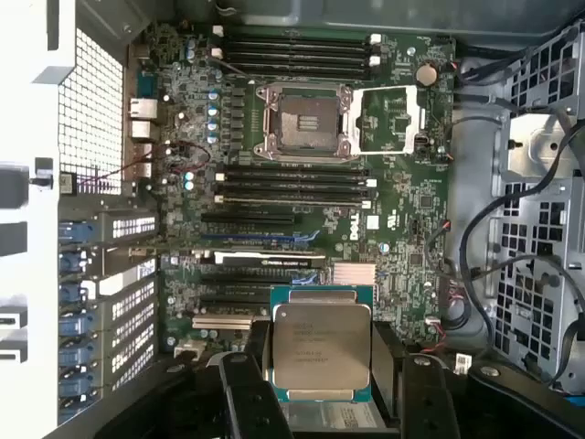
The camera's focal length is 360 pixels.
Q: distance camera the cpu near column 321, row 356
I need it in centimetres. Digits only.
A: 16
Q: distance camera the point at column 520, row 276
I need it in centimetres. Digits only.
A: 34
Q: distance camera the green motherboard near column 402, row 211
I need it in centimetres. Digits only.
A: 36
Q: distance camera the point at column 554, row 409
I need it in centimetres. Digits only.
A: 9
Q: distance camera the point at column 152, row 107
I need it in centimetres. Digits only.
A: 32
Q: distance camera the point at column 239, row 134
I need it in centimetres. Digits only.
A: 35
